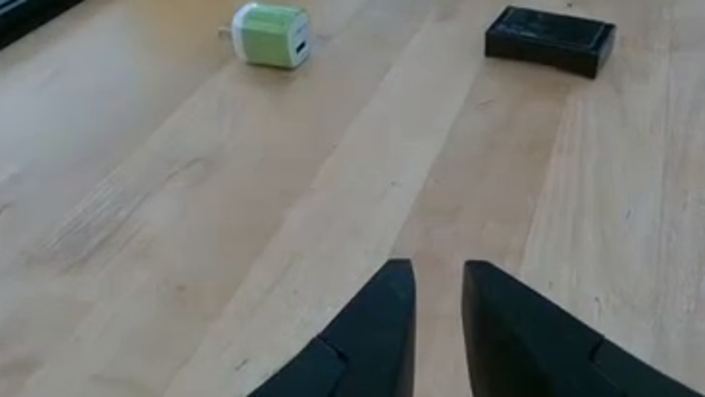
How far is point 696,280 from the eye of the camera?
21.0 centimetres

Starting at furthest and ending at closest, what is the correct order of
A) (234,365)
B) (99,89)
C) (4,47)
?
(4,47) > (99,89) > (234,365)

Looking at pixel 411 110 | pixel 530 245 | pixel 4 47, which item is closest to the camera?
pixel 530 245

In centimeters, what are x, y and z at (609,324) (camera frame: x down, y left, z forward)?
(4.1, -8.4, 20.1)

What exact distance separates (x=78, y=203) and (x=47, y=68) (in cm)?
14.4

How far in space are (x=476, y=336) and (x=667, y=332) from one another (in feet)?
0.436

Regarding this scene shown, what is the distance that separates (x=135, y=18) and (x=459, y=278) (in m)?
0.308

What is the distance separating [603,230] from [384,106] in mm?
125

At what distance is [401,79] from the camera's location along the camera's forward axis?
32.7 cm

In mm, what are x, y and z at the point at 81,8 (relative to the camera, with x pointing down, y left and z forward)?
(-134, 190, 439)

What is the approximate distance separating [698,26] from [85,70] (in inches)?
13.99

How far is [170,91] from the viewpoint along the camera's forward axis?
34.2 cm

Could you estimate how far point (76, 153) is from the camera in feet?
1.000

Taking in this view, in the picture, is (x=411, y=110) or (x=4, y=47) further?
(x=4, y=47)

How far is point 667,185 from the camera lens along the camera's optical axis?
247mm

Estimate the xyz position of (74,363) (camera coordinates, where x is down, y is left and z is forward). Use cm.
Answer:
(5.4, 9.2, 21.2)

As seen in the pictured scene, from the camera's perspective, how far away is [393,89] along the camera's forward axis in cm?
32.2

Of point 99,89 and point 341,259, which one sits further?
point 99,89

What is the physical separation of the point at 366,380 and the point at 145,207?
223mm

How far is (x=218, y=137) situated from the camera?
0.303 metres

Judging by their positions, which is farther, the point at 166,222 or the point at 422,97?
the point at 422,97

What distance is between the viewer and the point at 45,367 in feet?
0.695

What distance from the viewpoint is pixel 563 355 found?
2.78 inches
